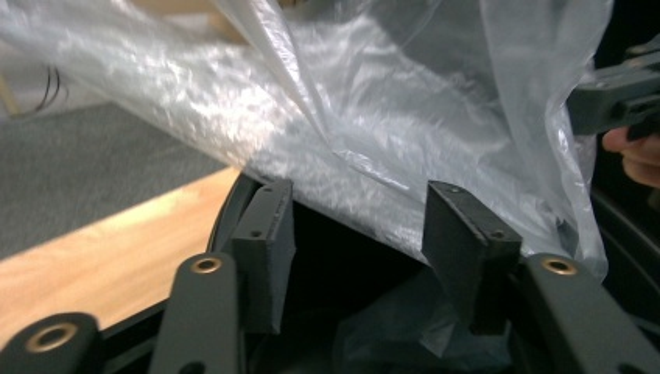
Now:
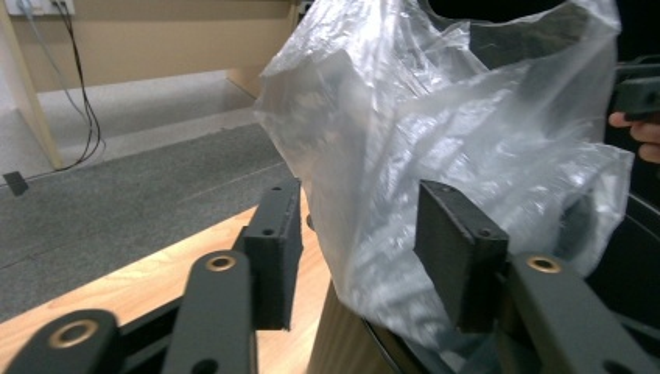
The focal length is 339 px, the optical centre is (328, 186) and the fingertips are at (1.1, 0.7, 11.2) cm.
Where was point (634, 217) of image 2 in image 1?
[607, 229]
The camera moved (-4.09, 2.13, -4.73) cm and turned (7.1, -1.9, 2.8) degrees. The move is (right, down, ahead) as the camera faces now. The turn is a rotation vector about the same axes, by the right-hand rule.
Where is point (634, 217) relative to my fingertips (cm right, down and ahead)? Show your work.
Same point in image 1: (607, 229)
Lens distortion: small
Corrected for the turn = (607, 229) rotated by (-7.1, 1.9, -2.8) degrees = (636, 260)
Shift in y = 260 - 217 = 43 px
Pixels from centre = 260 - 186 = 74 px
Depth = (focal length · move down - pixels from centre · move ahead) / shift = (339 · 2.13 - 74 · (-4.73)) / 43 = (722.07 - (-350.02)) / 43 = 1072.09 / 43 = 24.9 cm
Right of the camera ≈ 22.8 cm
Down from the camera ≈ 2.3 cm
From the fingertips = (right, down, depth) - fingertips = (22.8, 2.3, 24.9) - (1.1, 0.7, 11.2) = (21.7, 1.6, 13.7) cm
If I closed now, would that point be between the fingertips? no
